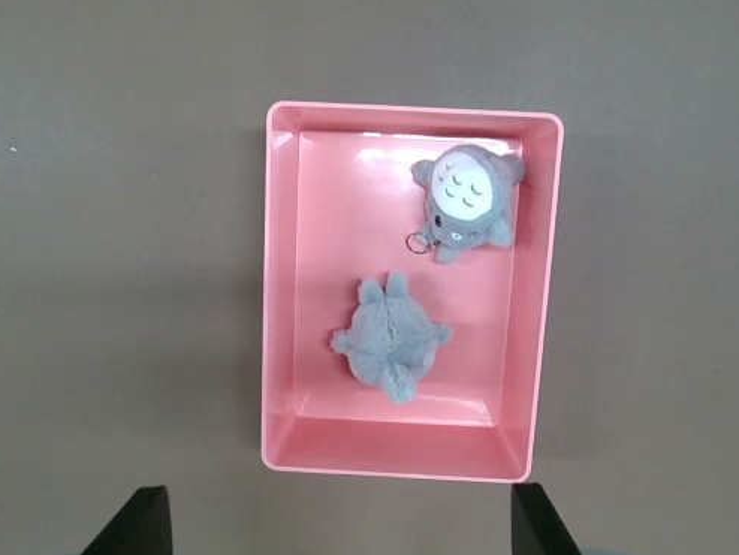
<question>How much is the distance from the spot at column 162, row 298 to the spot at column 569, row 108, in centimetres? Number only.</question>
<answer>44.9</answer>
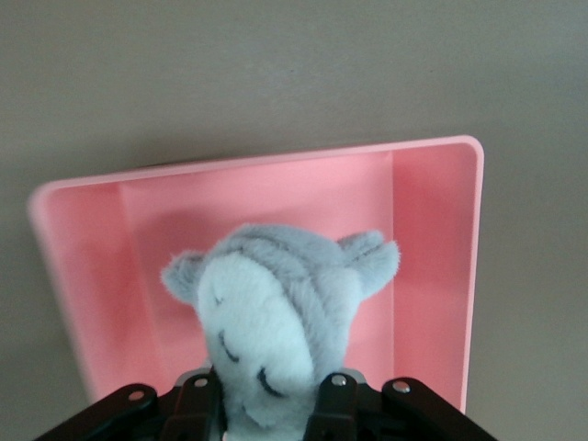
<question>How much is the distance from the spot at column 15, row 256 to the spot at column 38, row 231, in centimetres? Number only.</question>
<answer>2.6</answer>
